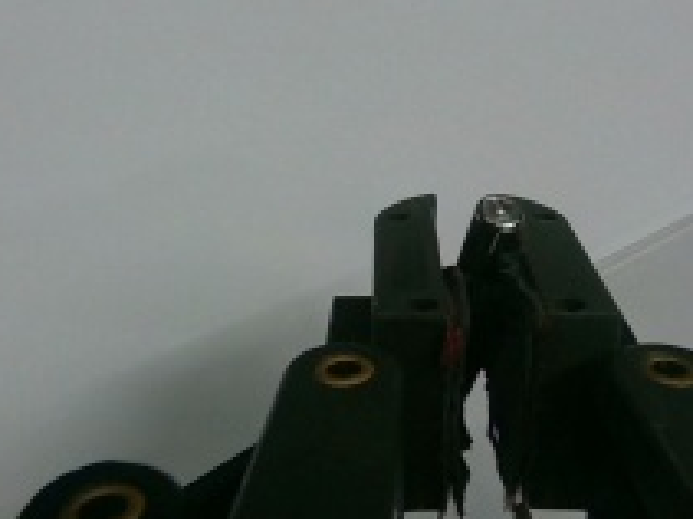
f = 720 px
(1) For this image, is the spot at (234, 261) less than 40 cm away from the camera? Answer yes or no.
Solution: Yes
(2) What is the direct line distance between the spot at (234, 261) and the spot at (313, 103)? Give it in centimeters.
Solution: Roughly 5.9 cm in a straight line.
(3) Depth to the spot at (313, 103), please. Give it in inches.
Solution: It's 7.8 in away.
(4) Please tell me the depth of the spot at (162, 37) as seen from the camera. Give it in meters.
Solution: It's about 0.206 m away.
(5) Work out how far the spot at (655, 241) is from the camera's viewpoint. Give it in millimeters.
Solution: Depth: 183 mm.
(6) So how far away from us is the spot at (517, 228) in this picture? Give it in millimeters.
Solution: Maybe 92 mm.
